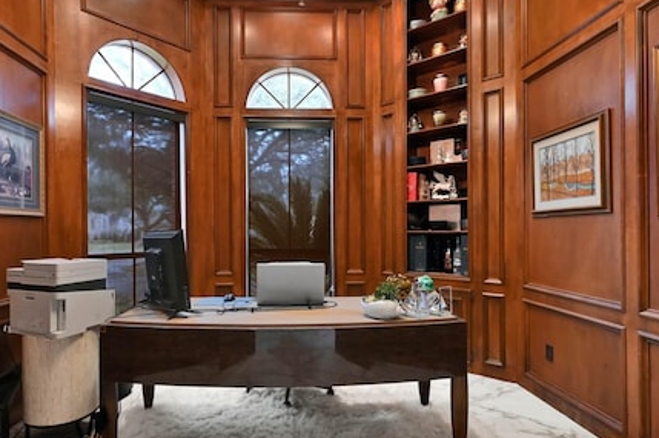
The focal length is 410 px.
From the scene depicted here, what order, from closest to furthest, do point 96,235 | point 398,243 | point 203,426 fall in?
1. point 203,426
2. point 96,235
3. point 398,243

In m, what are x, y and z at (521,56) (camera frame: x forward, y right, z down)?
(3.48, 1.51, -1.29)

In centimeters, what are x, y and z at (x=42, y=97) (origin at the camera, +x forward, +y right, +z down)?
(289, -211, -88)

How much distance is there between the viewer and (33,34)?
110 inches

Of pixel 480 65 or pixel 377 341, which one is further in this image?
pixel 480 65

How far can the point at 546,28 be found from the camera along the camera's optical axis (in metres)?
3.21

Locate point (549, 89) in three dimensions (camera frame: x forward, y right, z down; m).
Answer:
(3.17, 1.58, -0.93)

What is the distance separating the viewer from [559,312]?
2.96 metres

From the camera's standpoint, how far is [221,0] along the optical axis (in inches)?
163

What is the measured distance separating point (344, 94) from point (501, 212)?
1935 mm

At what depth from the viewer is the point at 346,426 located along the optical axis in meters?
2.53

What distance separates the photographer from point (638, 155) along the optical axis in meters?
2.32

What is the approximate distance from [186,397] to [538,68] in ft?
11.8

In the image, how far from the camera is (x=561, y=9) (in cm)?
304

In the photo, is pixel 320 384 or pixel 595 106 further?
pixel 595 106

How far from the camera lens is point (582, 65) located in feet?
9.22

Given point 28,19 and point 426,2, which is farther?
point 426,2

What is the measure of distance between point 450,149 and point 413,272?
1202mm

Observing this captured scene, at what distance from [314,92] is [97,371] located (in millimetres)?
3248

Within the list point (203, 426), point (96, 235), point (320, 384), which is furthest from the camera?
point (96, 235)

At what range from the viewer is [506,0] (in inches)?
141

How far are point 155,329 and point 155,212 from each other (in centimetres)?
203

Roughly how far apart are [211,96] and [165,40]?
0.63m
